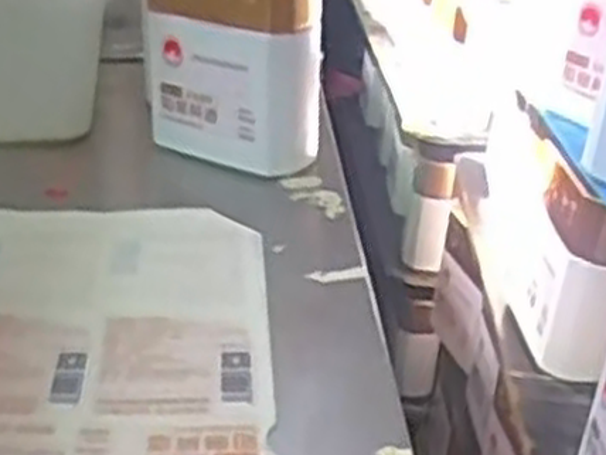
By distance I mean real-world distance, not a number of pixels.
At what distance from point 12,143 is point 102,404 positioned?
28.2 cm

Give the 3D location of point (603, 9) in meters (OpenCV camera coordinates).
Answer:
(0.179, -0.130, 0.667)

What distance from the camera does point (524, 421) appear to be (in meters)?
0.702

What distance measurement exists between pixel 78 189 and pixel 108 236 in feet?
0.378

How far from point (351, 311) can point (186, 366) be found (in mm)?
93

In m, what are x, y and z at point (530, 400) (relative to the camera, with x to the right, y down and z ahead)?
(0.148, 0.112, 0.731)

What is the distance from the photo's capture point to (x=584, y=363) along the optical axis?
2.465 feet

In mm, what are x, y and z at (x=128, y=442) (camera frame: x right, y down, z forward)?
(-71, 88, 446)

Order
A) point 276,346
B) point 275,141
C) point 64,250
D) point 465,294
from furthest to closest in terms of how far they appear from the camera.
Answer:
point 465,294, point 275,141, point 64,250, point 276,346

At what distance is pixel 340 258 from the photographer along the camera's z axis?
0.581 m

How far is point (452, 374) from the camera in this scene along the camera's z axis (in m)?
1.183

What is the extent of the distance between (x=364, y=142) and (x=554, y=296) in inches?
36.27

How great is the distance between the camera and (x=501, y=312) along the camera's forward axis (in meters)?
0.852

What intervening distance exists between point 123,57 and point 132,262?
36.3 cm

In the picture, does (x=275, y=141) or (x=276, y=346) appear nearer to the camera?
(x=276, y=346)

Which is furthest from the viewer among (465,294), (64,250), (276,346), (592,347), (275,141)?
(465,294)

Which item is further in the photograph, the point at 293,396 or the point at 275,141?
the point at 275,141

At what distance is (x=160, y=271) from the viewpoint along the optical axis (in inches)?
22.17

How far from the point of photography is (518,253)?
0.821 metres

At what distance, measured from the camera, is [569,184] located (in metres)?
0.725

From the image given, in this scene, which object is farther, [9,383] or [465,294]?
[465,294]

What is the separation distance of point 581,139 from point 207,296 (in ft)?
0.895

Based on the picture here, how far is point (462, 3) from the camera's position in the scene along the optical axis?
110.6cm
